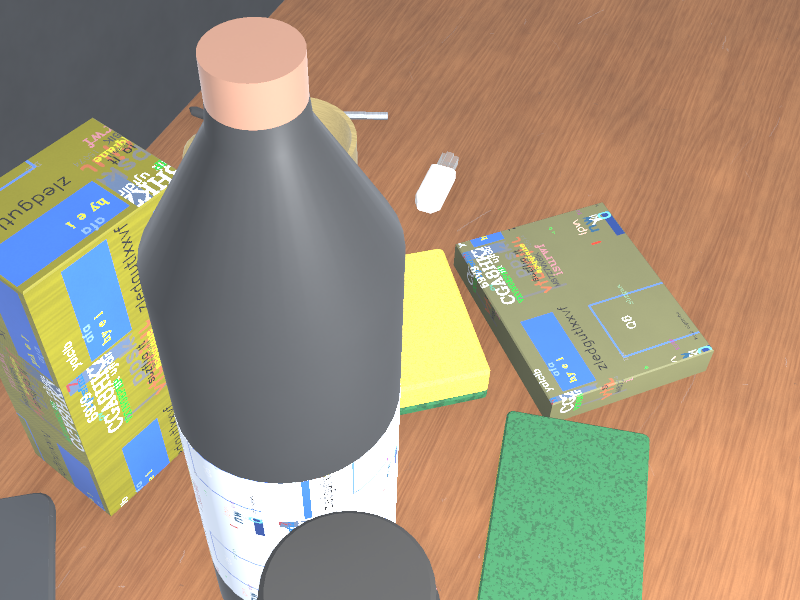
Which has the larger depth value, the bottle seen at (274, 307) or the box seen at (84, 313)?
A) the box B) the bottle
A
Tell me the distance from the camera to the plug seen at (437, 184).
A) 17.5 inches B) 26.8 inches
B
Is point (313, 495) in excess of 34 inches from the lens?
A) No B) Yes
A
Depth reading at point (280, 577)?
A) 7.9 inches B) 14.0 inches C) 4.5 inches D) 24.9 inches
B
